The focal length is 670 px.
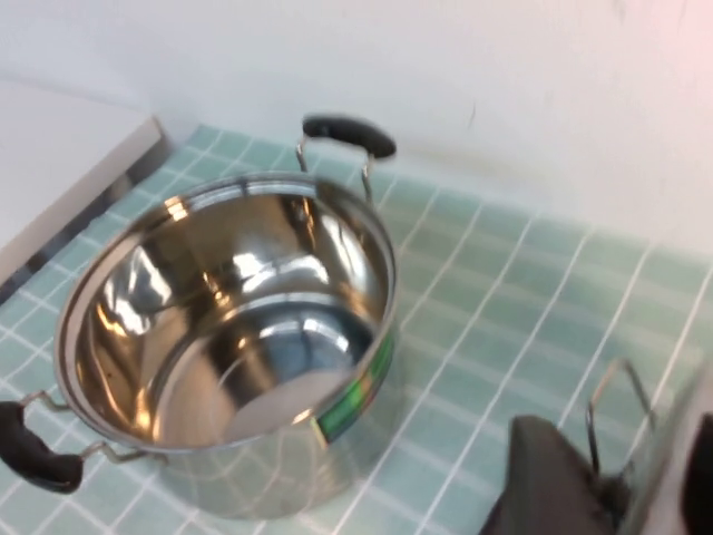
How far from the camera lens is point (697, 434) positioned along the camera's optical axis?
0.115 m

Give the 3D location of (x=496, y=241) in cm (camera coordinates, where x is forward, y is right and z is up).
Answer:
(60.7, 12.7, 3.7)

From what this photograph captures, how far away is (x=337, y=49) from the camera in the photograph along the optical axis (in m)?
0.611

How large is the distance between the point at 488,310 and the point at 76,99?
667mm

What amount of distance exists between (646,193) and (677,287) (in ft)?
0.256

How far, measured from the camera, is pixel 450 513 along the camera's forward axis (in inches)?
18.02

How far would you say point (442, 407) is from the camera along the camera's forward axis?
0.511 meters

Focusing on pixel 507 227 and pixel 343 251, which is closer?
pixel 343 251

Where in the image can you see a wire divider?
(618, 406)

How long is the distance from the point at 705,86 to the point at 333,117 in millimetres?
255

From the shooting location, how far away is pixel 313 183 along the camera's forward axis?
506 millimetres

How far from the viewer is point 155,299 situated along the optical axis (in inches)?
21.04

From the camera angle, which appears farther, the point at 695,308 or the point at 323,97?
the point at 323,97

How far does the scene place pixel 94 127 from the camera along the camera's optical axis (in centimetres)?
87.2

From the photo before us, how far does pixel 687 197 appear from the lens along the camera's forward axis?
0.526 m

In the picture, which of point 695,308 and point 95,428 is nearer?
point 95,428

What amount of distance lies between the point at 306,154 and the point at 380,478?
0.386 metres

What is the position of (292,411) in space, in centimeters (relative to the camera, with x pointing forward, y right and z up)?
(53.5, -4.9, -10.3)
